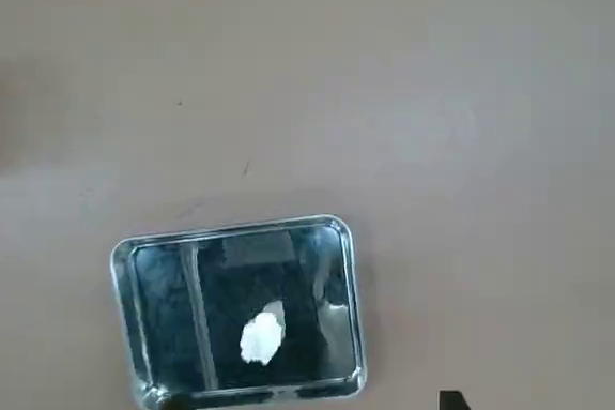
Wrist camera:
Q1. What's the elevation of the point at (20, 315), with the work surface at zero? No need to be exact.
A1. 0 cm

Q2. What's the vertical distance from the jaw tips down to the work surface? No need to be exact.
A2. 31 cm

